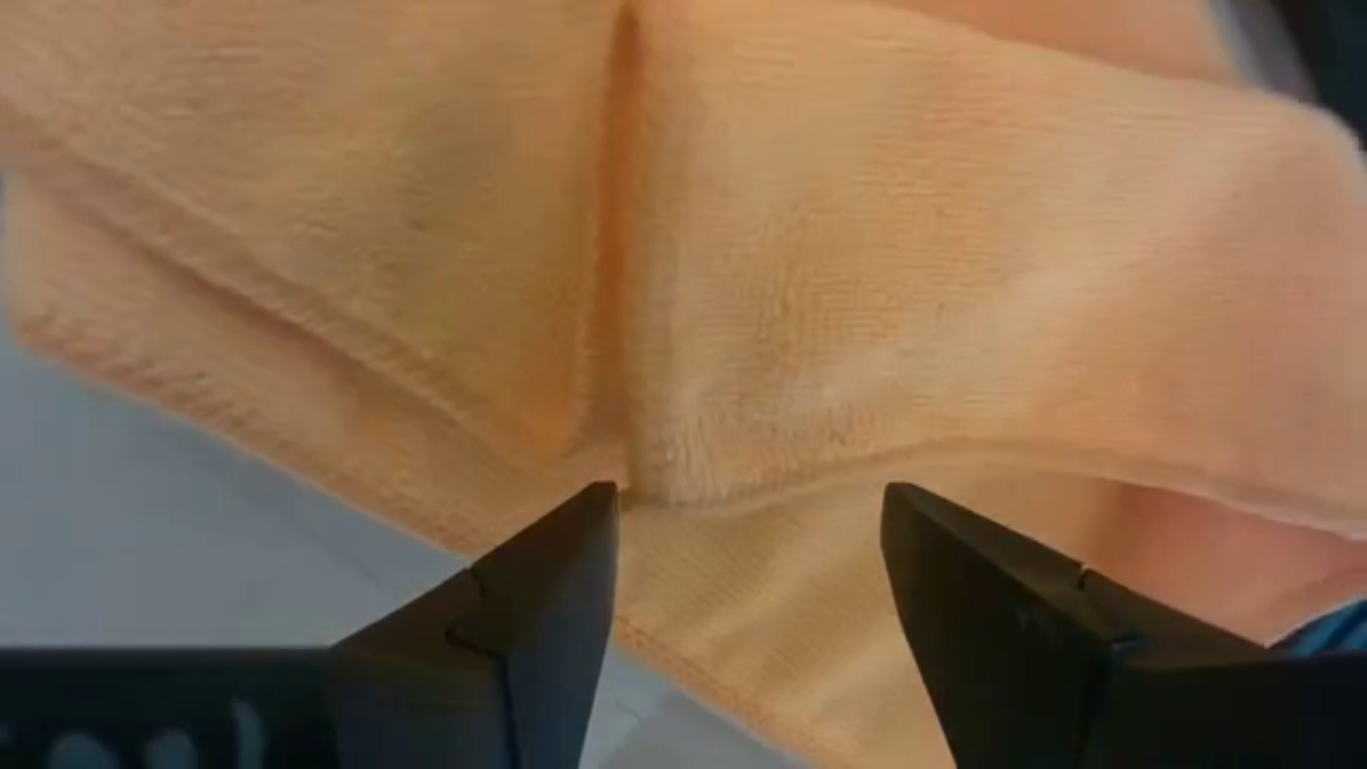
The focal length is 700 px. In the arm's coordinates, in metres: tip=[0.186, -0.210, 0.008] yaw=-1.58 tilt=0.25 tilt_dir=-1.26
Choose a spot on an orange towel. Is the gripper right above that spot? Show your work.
Orange towel: at (752, 255)
Going straight down, the gripper lands at: (727, 473)
Error right in the picture ≈ 0.004 m
Error up in the picture ≈ 0.038 m
Picture right, in the arm's axes = (cos(yaw), sin(yaw)) = (cos(-1.58), sin(-1.58)) = (-0.009, -1.000)
Picture up, in the arm's axes = (-sin(yaw), cos(yaw)) = (1.000, -0.009)
Move = error right × picture right + error up × picture up = 0.004 × (-0.009, -1.000) + 0.038 × (1.000, -0.009) = (0.038, -0.004) m
Target = tip + move = (0.186, -0.210) + (0.038, -0.004) = (0.224, -0.214) m
Distance to move = √(0.038² + (-0.004)²) = 0.038 m
Lined up (within 0.02 m)? 0.038 ≥ 0.02, so no
